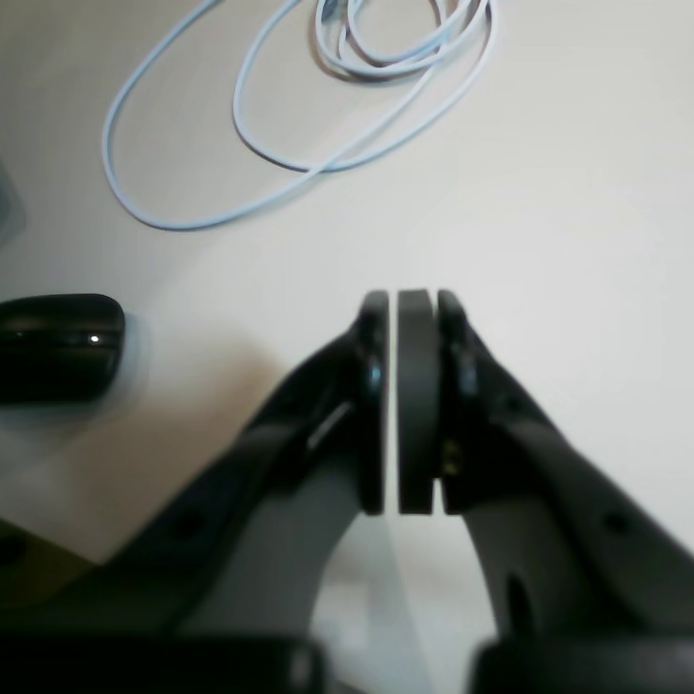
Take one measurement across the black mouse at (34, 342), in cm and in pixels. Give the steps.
Real size ≈ 5.7 cm
Edge pixels: (32, 297), (38, 405)
Apparent size = √((38 - 32)² + (405 - 297)²) = 108 px
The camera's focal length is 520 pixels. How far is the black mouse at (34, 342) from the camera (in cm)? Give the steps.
Distance from the camera = focal length × real size / apparent size = 520 × 5.7 / 108 = 27.4 cm
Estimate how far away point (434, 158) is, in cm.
26.1
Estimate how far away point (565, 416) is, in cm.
19.9
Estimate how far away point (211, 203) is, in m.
0.299
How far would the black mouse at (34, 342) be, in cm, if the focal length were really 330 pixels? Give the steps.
Distance from the camera = focal length × real size / apparent size = 330 × 5.7 / 108 = 17.4 cm
